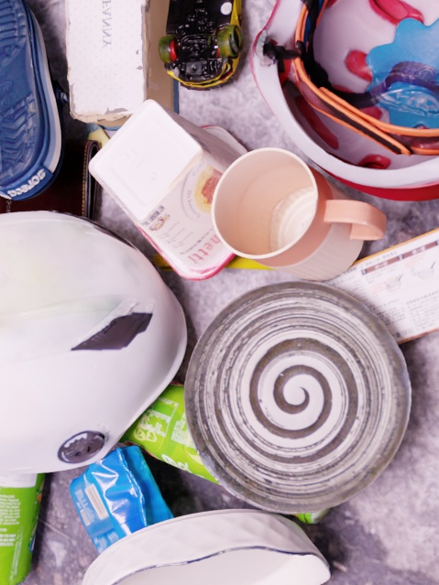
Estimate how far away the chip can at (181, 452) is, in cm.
72.1
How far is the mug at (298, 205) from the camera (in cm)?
63.3
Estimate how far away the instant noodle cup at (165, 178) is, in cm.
68.8
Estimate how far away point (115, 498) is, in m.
0.718
